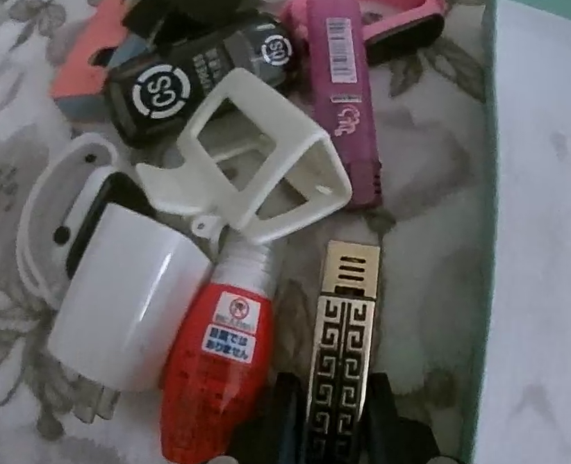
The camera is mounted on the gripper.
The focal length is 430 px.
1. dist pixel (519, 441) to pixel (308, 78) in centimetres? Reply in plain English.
Estimated: 14.8 cm.
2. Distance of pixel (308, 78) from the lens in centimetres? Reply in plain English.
Somewhere near 15.8 cm.
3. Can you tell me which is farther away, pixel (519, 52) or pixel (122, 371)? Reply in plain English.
Pixel (519, 52) is further.
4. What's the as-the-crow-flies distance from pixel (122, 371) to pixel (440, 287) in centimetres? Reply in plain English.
Around 9.7 cm, point to point.
